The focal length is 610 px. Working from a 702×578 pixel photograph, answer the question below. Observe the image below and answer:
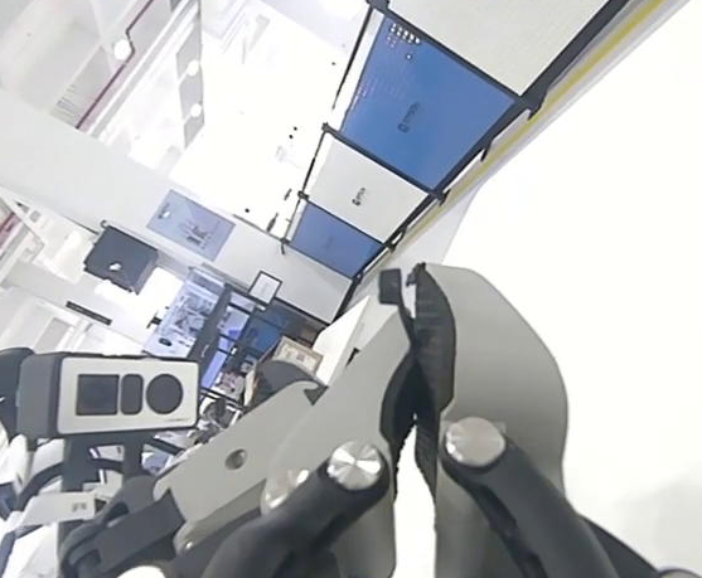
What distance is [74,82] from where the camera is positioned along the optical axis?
6099mm

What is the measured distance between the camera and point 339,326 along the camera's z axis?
1952 mm

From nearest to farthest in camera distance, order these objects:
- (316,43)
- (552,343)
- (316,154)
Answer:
(552,343), (316,154), (316,43)

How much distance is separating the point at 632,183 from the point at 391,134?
376.3cm

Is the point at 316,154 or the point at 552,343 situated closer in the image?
the point at 552,343

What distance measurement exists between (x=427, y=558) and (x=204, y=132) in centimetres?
637.4

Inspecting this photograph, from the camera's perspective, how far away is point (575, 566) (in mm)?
68

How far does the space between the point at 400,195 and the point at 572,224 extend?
165.36 inches

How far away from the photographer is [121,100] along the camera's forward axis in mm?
6213

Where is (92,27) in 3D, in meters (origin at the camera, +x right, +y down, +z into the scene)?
(-2.418, -2.536, 5.994)

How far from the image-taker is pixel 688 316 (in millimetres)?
238

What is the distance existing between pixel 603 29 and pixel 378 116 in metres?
1.62

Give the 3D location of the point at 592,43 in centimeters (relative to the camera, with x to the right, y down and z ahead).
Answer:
(119.6, -118.5, 266.1)

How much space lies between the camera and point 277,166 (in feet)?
20.22

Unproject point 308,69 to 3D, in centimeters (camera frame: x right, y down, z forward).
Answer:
(-34.9, -226.2, 609.2)

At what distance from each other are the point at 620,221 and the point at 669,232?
0.186 feet

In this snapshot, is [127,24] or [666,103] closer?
[666,103]

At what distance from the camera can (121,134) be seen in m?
6.31

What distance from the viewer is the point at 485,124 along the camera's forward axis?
136.00 inches

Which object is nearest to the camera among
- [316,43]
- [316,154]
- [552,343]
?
[552,343]

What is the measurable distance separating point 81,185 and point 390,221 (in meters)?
2.76

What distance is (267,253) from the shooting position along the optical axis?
590.9 cm
